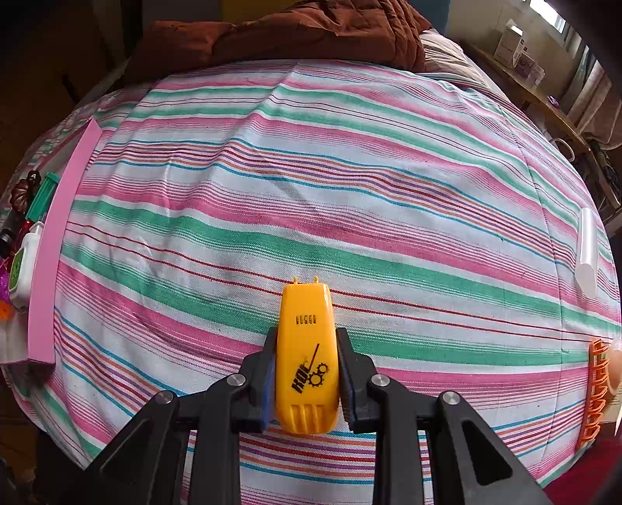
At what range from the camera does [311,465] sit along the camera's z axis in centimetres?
9.7

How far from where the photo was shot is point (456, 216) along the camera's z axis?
0.505ft

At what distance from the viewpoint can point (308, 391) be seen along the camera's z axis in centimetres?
8.9

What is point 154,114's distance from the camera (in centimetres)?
19.2

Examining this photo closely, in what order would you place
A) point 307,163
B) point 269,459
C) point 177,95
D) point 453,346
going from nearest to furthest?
1. point 269,459
2. point 453,346
3. point 307,163
4. point 177,95

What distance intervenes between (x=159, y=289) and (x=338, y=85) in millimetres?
267

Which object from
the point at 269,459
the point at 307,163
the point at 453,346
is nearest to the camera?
the point at 269,459

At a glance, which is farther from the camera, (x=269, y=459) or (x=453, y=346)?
(x=453, y=346)

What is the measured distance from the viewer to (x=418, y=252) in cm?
14.3

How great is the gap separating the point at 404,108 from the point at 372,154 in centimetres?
9.7

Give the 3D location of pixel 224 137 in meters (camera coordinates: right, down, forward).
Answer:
(-0.070, -0.116, 0.175)

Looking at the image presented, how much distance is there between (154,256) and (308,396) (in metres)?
0.13

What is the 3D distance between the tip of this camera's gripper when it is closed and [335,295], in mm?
28

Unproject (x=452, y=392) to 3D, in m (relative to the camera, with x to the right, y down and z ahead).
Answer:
(0.054, 0.044, 0.067)

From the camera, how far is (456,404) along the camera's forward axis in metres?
0.06

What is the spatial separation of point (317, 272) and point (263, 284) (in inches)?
1.22

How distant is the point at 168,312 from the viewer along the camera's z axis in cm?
12.5

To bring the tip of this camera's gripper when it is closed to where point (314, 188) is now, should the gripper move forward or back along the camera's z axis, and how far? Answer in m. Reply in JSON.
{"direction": "forward", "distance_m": 0.029}

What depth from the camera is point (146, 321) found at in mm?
121

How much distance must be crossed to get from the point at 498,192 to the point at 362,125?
5.82 inches

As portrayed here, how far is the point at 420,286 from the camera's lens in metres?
0.14

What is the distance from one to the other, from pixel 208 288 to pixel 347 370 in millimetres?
90

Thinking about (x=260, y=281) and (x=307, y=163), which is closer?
(x=260, y=281)

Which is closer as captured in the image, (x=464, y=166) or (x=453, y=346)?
(x=453, y=346)

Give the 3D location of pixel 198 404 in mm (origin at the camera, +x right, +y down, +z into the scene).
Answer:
(-38, 47, 69)

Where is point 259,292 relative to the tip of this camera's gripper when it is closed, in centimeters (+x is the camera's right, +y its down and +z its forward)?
(-2.7, -2.5, 0.3)

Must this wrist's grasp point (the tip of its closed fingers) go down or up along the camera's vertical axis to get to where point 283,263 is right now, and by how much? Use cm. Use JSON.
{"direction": "up", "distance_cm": 4.1}
